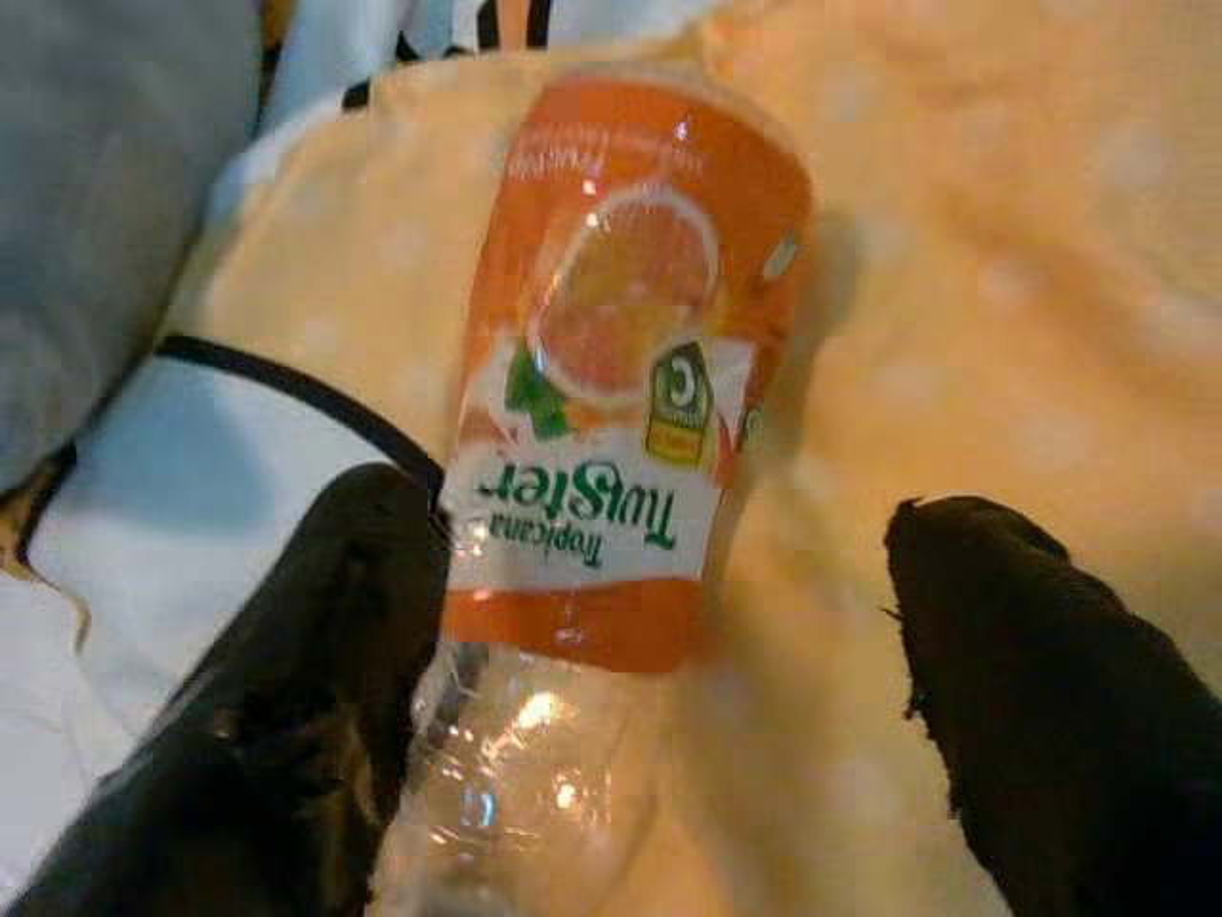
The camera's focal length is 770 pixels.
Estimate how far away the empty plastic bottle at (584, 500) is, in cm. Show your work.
True size ≈ 4.9 cm
Endpoints: (449, 465), (708, 532)
Apparent size = √((708 − 449)² + (532 − 465)²) = 268 px
Depth = focal length × true size ÷ apparent size = 770 × 4.9 ÷ 268 = 14.1 cm
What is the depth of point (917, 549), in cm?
9.4
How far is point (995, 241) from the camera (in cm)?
15.6
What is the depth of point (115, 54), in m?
0.184
